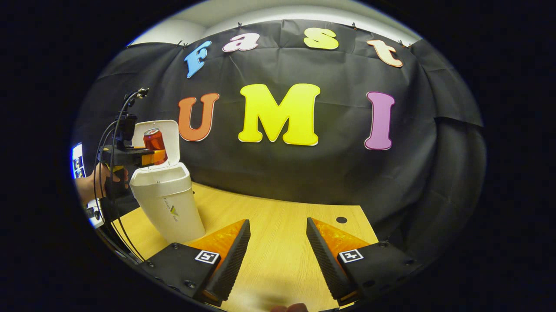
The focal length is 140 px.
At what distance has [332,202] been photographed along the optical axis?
0.65m

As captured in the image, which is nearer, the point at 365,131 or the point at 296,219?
the point at 365,131

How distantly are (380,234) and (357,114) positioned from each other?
2.710 feet

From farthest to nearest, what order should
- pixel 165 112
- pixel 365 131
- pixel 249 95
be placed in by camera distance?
pixel 165 112 → pixel 249 95 → pixel 365 131

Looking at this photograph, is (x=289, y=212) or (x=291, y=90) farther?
(x=289, y=212)

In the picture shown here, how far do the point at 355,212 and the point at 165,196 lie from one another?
0.79m

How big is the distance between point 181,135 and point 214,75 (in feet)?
1.44

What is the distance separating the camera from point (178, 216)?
1.013 ft

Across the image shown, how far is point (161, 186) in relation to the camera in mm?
261

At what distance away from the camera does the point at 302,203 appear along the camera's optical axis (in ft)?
2.25

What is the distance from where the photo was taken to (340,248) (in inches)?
3.02

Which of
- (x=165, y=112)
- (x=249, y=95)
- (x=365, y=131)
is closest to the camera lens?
(x=365, y=131)

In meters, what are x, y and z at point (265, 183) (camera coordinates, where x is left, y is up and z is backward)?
(0.066, -0.127, -0.667)

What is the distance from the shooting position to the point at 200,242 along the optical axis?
0.09 meters

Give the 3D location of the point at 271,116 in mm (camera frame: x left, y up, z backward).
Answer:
(31, 211, -555)

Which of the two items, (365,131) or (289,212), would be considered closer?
(365,131)

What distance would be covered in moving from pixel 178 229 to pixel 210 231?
0.470ft

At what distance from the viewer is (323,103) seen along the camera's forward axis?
1.636 feet

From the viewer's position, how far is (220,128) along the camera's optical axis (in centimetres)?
61.9

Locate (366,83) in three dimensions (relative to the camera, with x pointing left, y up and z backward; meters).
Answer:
(-0.392, 0.392, -0.436)

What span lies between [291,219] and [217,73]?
0.91 meters

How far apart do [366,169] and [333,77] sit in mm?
486

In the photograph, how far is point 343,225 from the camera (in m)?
0.50
